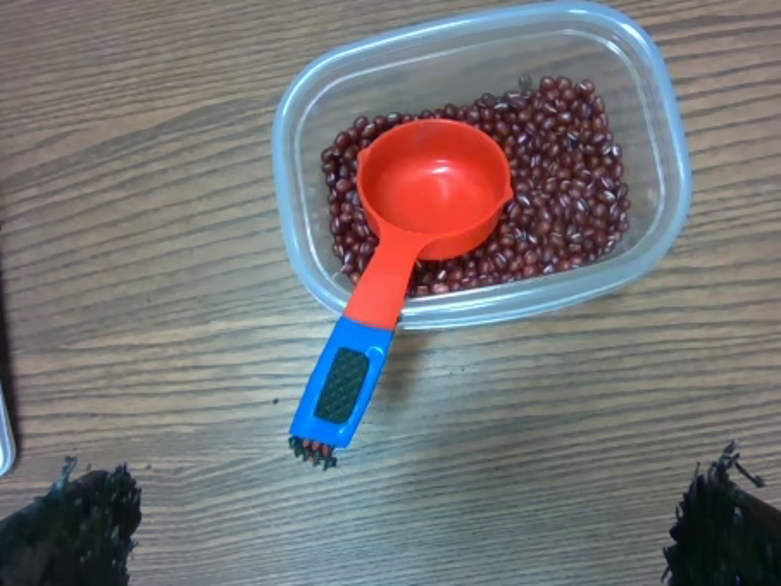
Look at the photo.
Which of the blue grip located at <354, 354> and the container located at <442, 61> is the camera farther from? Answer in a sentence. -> Between the blue grip located at <354, 354> and the container located at <442, 61>, the object deeper in the scene is the container.
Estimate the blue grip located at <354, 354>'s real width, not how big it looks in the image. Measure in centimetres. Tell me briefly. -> The blue grip located at <354, 354> is roughly 2.2 cm across.
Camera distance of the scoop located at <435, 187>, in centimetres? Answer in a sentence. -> The camera sees the scoop located at <435, 187> at a depth of 26.1 cm.
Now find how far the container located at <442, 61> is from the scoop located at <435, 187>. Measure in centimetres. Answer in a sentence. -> From the scoop located at <435, 187> to the container located at <442, 61> it is 5.5 cm.
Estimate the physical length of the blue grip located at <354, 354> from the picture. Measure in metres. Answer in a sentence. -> The true length of the blue grip located at <354, 354>, not its pixel size, is 0.043 m.
